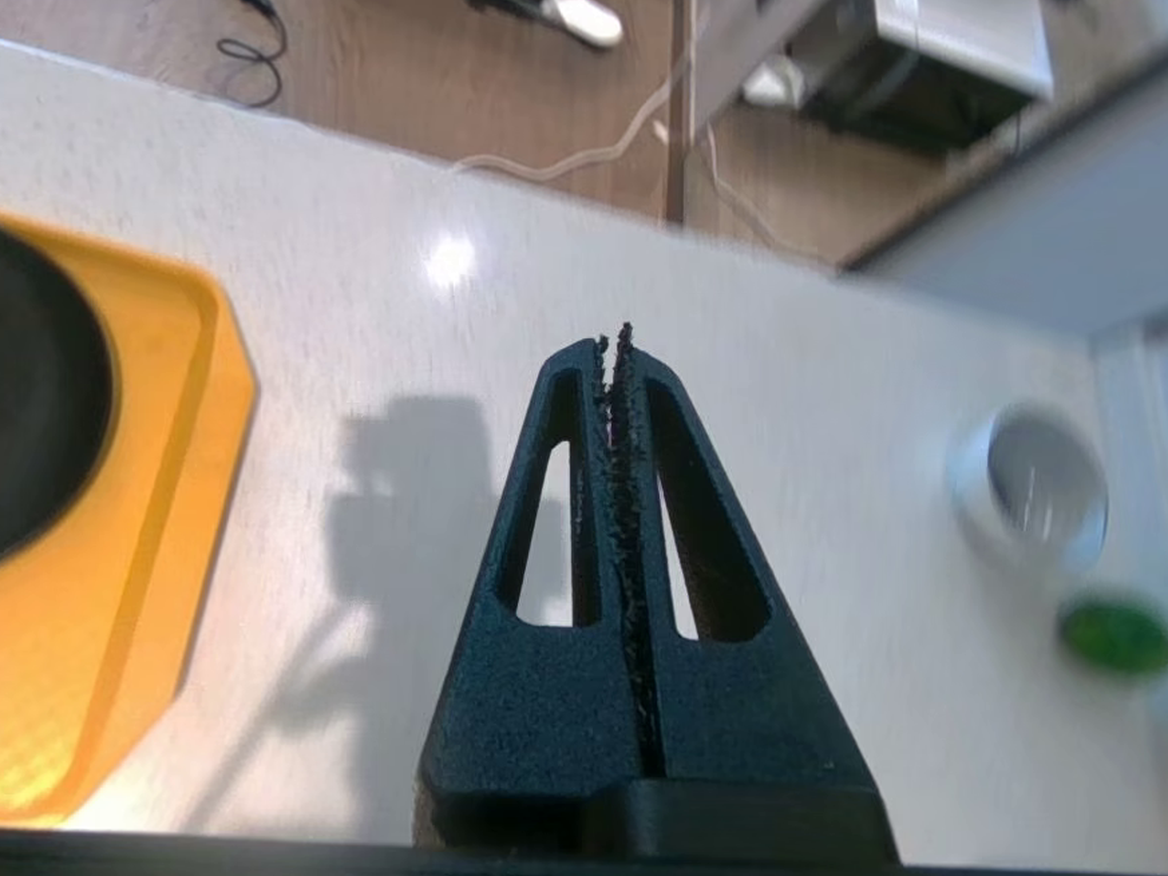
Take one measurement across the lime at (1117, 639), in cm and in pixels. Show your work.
Real size ≈ 6.3 cm
Edges: (1112, 674), (1124, 592)
Apparent size = √((1124 − 1112)² + (674 − 592)²) = 83 px
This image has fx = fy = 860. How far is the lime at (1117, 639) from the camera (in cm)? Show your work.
Depth = focal length × real size / apparent size = 860 × 6.3 / 83 = 65.3 cm
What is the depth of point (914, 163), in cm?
190.6
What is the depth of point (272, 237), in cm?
52.0
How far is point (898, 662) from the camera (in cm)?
58.7
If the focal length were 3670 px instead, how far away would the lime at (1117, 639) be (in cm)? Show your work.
Depth = focal length × real size / apparent size = 3670 × 6.3 / 83 = 278.6 cm
